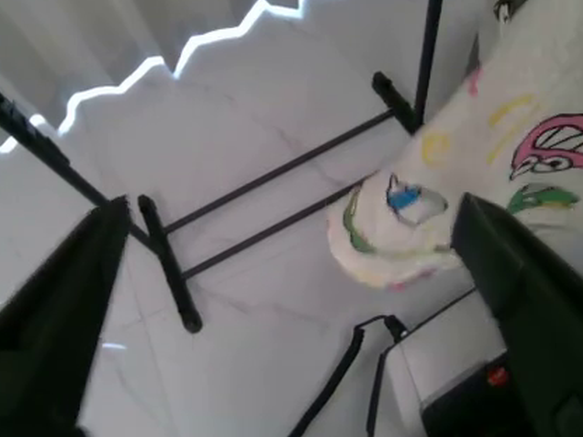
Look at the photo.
Input: Which is farther from the spot the photo was taken from, the spot at pixel (296, 324) or the spot at pixel (48, 84)?
A) the spot at pixel (296, 324) B) the spot at pixel (48, 84)
Output: B)
Input: Give me the depth of the spot at pixel (180, 405).
A) 98 cm B) 27 cm C) 188 cm D) 51 cm
Output: A)
Input: I need to know which is nearer the camera, the spot at pixel (258, 161) or the spot at pixel (181, 345).
A) the spot at pixel (181, 345) B) the spot at pixel (258, 161)
Output: A)
Input: I want to know how far the spot at pixel (110, 17) is from the camera.
A) 186 cm B) 291 cm C) 119 cm D) 455 cm
Output: C)
Input: What depth would a depth sensor at the camera report for the spot at pixel (276, 0)?
A) 136 cm B) 294 cm C) 63 cm
Output: A)
